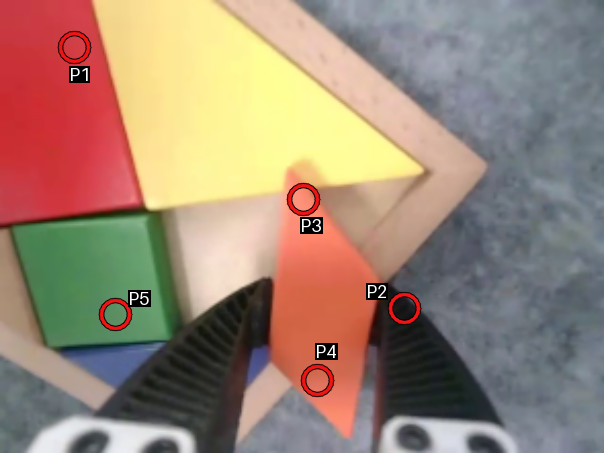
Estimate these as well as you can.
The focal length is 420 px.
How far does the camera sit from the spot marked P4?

around 0.12 metres

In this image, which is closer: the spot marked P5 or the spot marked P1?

the spot marked P1

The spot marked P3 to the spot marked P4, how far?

around 0.05 metres

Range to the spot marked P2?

around 0.11 metres

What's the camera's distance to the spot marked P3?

around 0.10 metres

